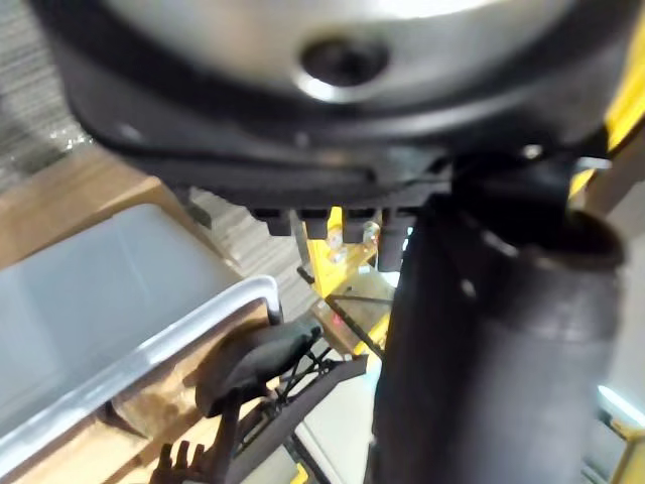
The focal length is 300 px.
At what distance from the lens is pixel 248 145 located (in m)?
0.051

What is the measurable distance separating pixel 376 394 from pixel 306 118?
0.220 feet

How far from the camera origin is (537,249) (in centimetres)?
4.1

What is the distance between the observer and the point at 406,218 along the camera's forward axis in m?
0.094

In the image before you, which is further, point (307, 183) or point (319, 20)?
point (307, 183)

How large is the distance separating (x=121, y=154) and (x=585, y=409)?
87 millimetres

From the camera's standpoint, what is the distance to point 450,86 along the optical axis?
4.4 centimetres

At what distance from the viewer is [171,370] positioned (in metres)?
0.416

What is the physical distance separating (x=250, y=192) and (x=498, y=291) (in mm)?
52

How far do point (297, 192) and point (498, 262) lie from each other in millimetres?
42

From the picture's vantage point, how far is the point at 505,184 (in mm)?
50

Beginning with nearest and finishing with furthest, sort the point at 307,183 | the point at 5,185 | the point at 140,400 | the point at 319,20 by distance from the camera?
the point at 319,20 < the point at 307,183 < the point at 140,400 < the point at 5,185

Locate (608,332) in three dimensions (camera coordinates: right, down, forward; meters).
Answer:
(0.037, 0.010, 0.041)

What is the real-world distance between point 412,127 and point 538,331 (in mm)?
35

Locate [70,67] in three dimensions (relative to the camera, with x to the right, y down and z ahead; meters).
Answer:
(-0.039, -0.028, 0.043)

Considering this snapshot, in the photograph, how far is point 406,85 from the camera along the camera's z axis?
0.045 meters

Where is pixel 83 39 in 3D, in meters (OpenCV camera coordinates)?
(-0.034, -0.030, 0.040)

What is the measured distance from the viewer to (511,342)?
43 mm

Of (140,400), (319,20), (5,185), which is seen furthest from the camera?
(5,185)

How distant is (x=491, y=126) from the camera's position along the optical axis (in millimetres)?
48

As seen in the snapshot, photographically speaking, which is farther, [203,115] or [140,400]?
[140,400]
